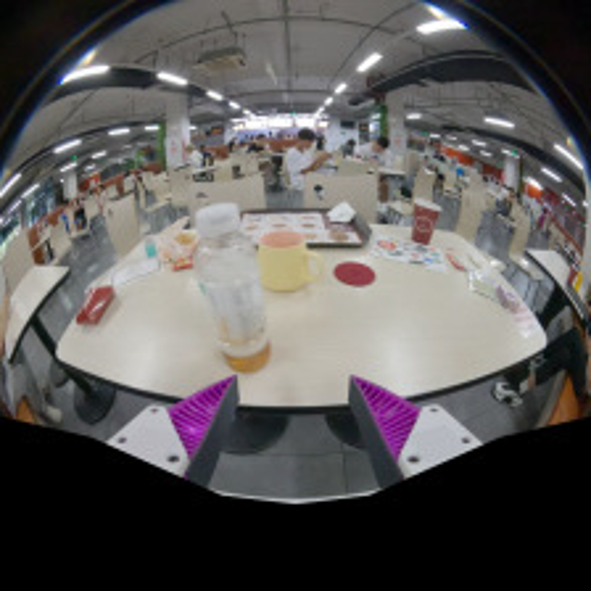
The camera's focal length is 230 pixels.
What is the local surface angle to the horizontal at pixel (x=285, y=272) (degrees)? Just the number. 84
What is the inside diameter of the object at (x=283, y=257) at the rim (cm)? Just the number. 7.5
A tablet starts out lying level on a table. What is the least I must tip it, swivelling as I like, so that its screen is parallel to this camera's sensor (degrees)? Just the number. 51
